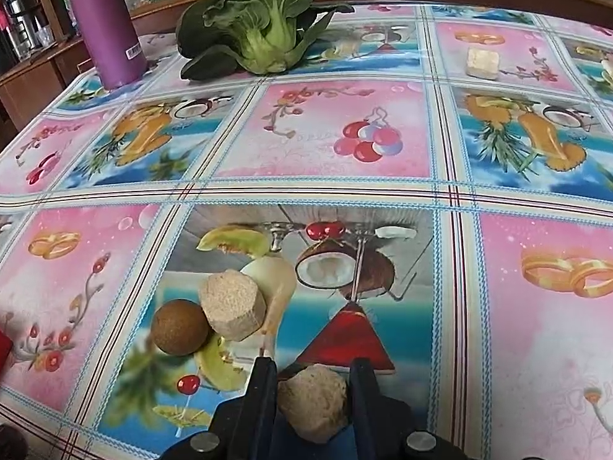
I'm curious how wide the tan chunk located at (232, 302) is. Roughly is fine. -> 0.02m.
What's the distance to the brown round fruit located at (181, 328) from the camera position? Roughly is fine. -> 0.13m.
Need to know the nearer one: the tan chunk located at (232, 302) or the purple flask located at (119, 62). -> The tan chunk.
